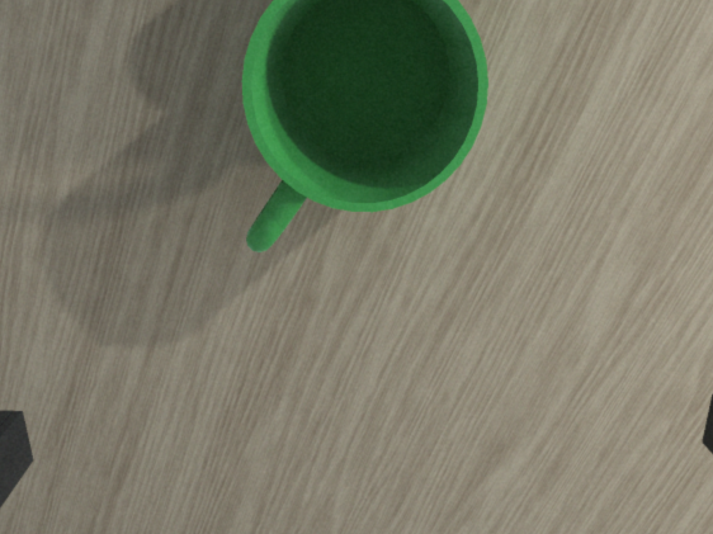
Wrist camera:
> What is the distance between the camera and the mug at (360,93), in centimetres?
Somewhere near 27.1 cm.
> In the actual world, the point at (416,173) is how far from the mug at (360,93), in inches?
Somewhere around 2.4 in.
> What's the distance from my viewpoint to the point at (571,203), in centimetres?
29.0 cm from the camera.
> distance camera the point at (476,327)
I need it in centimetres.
Approximately 31.1 cm.
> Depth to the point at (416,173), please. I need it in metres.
I'd estimate 0.230 m.
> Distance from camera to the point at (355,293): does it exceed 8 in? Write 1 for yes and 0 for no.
1
